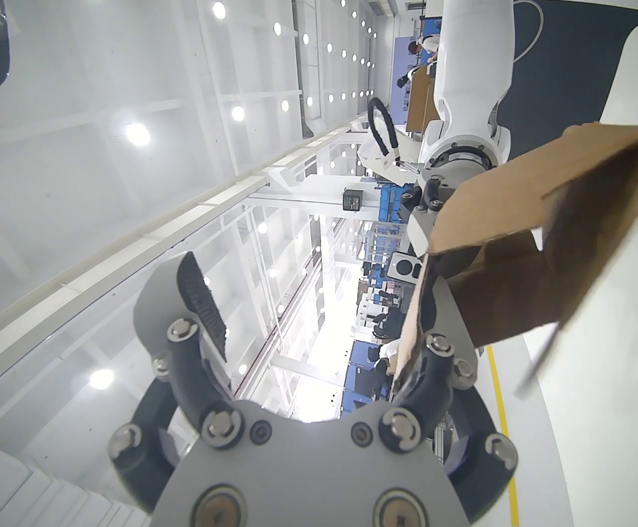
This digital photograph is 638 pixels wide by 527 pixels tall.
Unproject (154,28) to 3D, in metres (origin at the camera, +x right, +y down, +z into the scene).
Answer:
(-4.377, -6.641, 6.008)

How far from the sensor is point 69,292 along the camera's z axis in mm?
4203

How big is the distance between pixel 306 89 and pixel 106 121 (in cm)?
975.2

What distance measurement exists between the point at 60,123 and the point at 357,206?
26.027ft

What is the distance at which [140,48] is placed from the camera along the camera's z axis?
19.205ft

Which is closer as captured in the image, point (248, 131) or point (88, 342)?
point (88, 342)

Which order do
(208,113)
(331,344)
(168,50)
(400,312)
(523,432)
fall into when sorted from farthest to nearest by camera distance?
(331,344) > (208,113) > (168,50) > (400,312) > (523,432)

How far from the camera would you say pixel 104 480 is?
642.6cm

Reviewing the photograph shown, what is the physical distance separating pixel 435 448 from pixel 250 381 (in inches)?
420.44

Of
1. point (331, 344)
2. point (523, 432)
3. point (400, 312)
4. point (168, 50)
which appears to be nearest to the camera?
point (523, 432)

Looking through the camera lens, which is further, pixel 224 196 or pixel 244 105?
pixel 244 105

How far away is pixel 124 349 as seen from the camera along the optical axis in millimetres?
6625

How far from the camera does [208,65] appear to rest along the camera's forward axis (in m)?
7.664

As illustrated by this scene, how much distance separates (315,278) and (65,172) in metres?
10.630

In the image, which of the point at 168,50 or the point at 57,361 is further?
the point at 168,50

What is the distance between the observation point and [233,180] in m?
8.811

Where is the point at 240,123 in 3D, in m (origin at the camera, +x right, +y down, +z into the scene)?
(-2.824, -5.724, 9.308)

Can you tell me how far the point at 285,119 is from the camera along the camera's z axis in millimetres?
11496

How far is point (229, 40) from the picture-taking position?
811.5 centimetres

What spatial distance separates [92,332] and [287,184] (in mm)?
7461

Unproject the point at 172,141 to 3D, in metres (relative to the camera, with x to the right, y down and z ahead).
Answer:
(-4.340, -3.904, 7.209)

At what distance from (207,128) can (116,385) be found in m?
8.720

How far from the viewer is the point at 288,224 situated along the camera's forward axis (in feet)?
41.551
